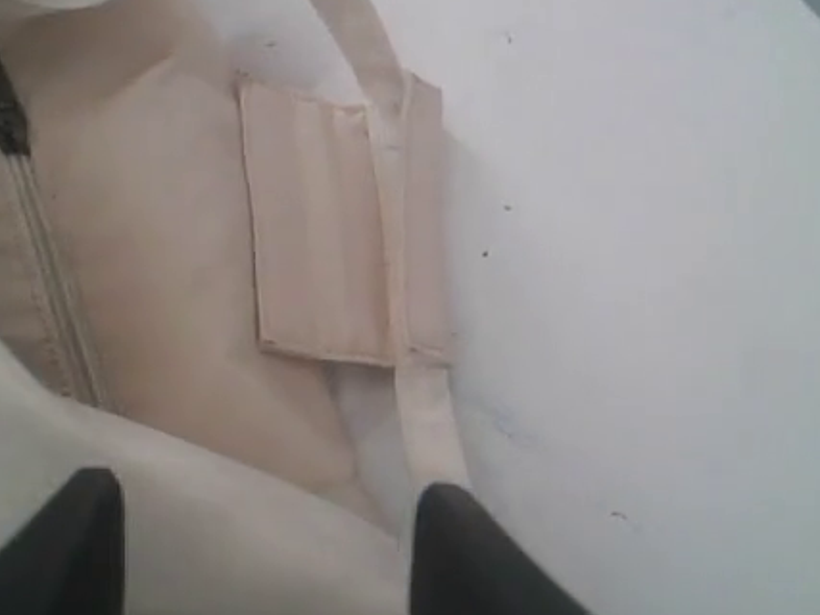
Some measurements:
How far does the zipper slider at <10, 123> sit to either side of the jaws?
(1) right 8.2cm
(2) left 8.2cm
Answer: 2
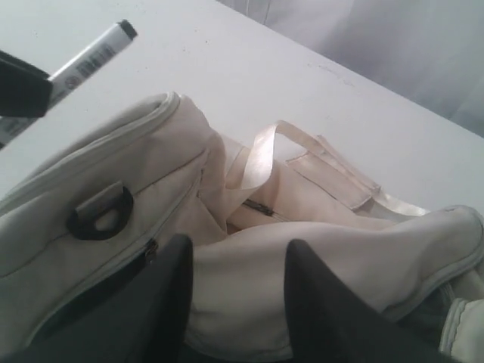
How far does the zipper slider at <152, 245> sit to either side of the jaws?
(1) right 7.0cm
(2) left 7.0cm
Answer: 2
